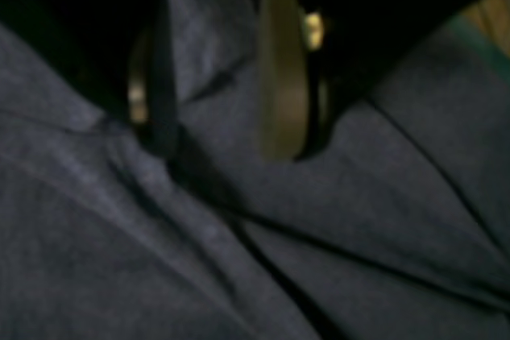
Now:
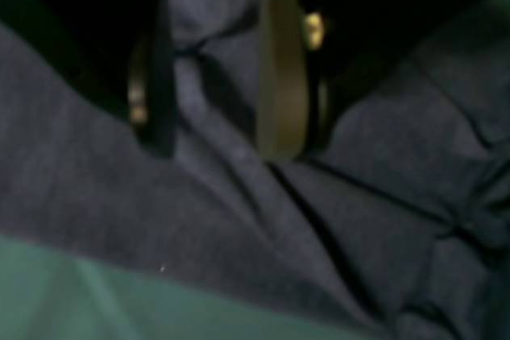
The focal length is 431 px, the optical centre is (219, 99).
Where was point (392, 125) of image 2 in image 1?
[375, 184]
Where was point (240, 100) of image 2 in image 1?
[212, 167]
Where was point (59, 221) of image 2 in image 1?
[0, 325]
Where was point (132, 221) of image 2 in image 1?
[89, 315]
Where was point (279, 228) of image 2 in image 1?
[258, 306]
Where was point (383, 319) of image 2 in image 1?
out of view
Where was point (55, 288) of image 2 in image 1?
out of view
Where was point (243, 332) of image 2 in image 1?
out of view
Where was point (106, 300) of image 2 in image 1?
out of view
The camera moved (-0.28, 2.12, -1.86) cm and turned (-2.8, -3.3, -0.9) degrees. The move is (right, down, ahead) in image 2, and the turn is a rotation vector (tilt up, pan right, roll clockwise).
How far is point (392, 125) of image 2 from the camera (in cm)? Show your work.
In image 1: (375, 184)
Lens distortion: small
Corrected for the turn = (375, 184) rotated by (2.8, 3.3, 0.9) degrees = (401, 167)
Disparity in y = 167 - 125 = 42 px
Pixels from centre = 167 - 99 = 68 px
Depth = (focal length * move down - pixels from centre * move ahead) / disparity = (431 * 2.12 - 68 * (-1.86)) / 42 = (913.72 - (-126.48)) / 42 = 1040.2 / 42 = 24.8 cm
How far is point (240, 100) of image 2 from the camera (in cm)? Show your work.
In image 1: (212, 167)
Lens distortion: small
Corrected for the turn = (212, 167) rotated by (2.8, 3.3, 0.9) degrees = (236, 146)
Disparity in y = 146 - 100 = 46 px
Pixels from centre = 146 - 99 = 47 px
Depth = (focal length * move down - pixels from centre * move ahead) / disparity = (431 * 2.12 - 47 * (-1.86)) / 46 = (913.72 - (-87.42)) / 46 = 1001.14 / 46 = 21.8 cm
